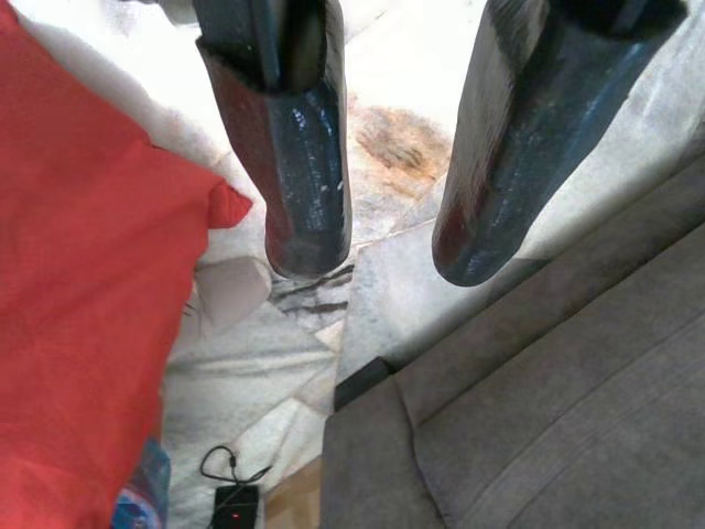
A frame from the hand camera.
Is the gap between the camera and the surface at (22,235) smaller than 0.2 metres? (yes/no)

no

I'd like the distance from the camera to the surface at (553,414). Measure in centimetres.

53.6

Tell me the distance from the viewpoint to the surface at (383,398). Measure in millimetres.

775

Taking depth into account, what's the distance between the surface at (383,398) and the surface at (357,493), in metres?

0.161

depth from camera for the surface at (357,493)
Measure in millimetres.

681

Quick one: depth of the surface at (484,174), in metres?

0.066

